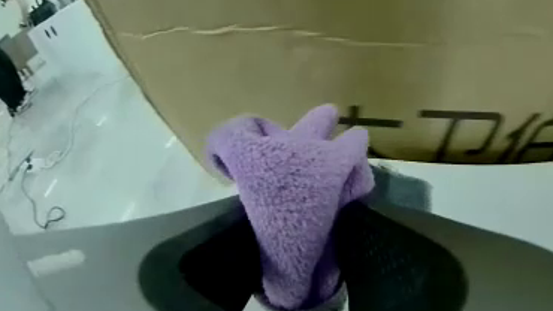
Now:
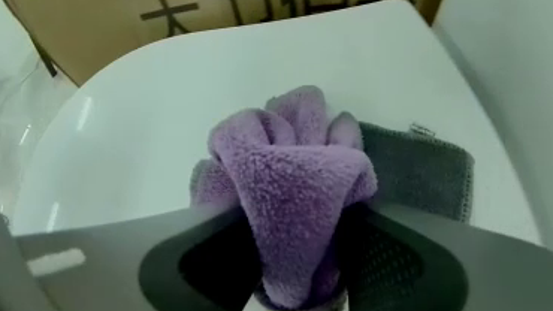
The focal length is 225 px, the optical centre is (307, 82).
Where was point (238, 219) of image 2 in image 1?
on the gripper
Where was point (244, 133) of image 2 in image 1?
moved
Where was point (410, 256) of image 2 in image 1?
on the gripper
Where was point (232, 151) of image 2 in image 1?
moved
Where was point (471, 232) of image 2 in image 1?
on the gripper
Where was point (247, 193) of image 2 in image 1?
on the gripper
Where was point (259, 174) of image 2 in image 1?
moved
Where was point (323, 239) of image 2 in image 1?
on the gripper
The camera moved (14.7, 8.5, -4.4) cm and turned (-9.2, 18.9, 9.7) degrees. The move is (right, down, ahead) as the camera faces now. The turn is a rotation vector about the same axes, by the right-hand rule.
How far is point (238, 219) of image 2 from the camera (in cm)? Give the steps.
In image 1: it moves with the camera, so can't triangulate
Estimated depth ≈ 7.6 cm
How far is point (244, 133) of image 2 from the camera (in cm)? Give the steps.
In image 1: it moved, so can't triangulate
Estimated depth ≈ 9.6 cm
